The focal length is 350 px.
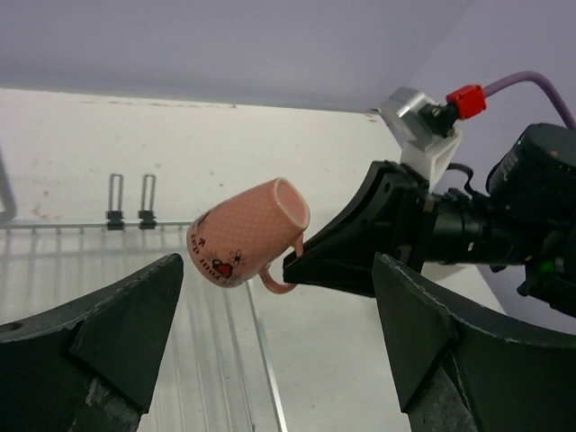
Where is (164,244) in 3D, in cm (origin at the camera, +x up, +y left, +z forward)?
(-3.7, 18.9, 51.1)

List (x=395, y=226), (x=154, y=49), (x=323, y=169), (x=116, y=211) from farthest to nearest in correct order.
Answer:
1. (x=323, y=169)
2. (x=154, y=49)
3. (x=116, y=211)
4. (x=395, y=226)

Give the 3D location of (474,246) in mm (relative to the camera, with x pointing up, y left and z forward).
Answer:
(-22, -142, 274)

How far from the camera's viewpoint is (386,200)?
252mm

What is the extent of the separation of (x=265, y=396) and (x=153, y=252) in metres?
0.250

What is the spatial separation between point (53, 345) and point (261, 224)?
0.638ft

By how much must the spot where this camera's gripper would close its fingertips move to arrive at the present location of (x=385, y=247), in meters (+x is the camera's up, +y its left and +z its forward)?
(0.002, -0.079, 0.120)

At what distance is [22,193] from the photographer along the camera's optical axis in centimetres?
46.6

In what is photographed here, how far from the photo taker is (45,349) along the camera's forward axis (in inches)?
2.69

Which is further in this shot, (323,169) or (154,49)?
(323,169)

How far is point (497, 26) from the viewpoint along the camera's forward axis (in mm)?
758

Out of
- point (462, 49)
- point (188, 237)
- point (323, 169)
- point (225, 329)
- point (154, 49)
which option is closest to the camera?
point (188, 237)

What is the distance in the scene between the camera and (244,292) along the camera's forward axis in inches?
20.62

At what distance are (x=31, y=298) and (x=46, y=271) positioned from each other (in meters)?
0.036

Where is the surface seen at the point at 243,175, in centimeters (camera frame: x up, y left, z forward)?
(7.9, 9.2, 64.7)

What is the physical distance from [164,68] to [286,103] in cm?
29.8

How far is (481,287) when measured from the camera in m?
0.761

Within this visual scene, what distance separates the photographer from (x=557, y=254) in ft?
0.879

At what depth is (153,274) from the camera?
12.0 cm

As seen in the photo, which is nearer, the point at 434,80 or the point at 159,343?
the point at 159,343

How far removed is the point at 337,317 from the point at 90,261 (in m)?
0.370

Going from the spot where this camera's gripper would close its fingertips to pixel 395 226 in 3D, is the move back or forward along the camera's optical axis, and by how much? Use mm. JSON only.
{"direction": "forward", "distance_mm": 109}

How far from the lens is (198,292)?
49.4cm

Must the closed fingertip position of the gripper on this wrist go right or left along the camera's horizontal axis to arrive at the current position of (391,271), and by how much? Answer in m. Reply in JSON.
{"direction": "right", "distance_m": 0.042}

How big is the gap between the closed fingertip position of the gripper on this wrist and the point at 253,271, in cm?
13.8

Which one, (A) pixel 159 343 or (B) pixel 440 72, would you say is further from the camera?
(B) pixel 440 72

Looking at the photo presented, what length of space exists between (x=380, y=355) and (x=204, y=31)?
0.628 m
